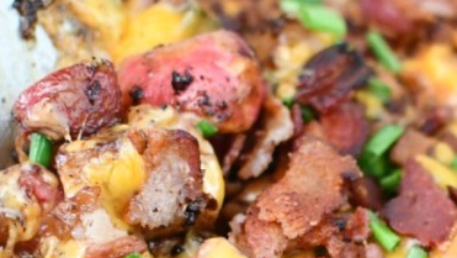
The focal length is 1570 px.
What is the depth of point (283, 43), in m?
0.375
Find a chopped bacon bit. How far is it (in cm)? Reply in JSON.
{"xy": [421, 208], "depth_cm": 34.2}
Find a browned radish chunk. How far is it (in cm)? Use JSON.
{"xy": [200, 79], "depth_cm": 33.7}
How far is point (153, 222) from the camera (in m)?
0.325
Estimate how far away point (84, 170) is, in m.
0.320
